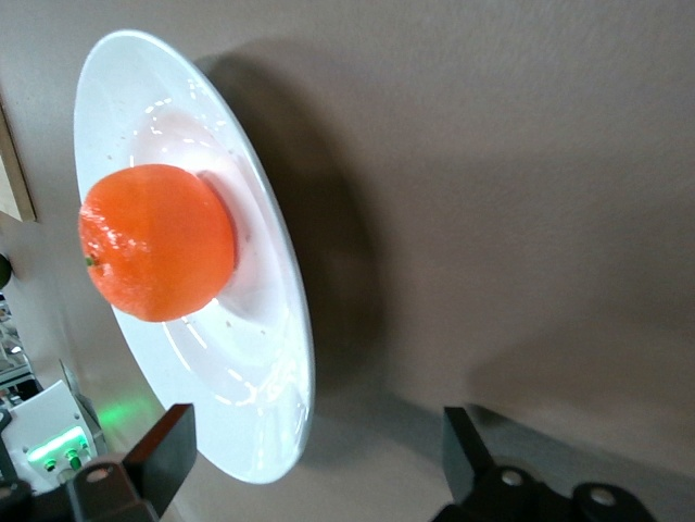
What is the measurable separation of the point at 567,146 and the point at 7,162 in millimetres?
666

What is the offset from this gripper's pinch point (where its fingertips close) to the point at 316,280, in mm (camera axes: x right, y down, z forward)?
(-4, -52, 23)

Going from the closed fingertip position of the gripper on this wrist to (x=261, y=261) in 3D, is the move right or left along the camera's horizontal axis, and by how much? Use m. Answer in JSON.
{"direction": "left", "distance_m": 0.032}

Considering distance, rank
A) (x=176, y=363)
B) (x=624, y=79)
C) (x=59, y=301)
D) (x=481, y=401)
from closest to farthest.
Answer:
(x=624, y=79)
(x=481, y=401)
(x=176, y=363)
(x=59, y=301)

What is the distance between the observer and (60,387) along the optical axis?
746 mm

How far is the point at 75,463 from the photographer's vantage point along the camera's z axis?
27.48 inches

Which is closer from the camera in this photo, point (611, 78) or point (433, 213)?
point (611, 78)

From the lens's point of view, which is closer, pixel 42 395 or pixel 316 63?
pixel 316 63

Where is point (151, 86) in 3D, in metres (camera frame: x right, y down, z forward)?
(-0.094, -0.084, 0.198)

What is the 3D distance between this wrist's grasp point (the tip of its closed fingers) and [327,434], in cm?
6.1

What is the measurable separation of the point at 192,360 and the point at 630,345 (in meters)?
0.250

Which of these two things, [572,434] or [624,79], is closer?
[624,79]

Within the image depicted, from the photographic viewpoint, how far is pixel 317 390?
211 mm

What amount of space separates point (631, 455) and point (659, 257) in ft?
0.187

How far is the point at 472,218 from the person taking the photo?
0.128 m

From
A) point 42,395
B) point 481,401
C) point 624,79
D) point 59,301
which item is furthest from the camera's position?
point 42,395

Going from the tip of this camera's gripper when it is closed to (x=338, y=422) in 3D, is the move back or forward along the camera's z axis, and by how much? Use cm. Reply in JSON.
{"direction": "forward", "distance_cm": 4.3}

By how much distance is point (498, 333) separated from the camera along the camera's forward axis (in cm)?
13.2

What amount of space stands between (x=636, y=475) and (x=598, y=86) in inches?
4.09

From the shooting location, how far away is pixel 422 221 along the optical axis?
0.460 feet

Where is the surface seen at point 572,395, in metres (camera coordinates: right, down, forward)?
(0.065, 0.039, 0.122)

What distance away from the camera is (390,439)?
18.3 cm

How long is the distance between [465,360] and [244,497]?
0.263m

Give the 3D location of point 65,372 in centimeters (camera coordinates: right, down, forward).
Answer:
(-52.6, 20.3, 77.0)

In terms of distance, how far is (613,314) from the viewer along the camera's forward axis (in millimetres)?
108

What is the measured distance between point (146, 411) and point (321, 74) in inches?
17.15

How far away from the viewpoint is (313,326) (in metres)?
0.198
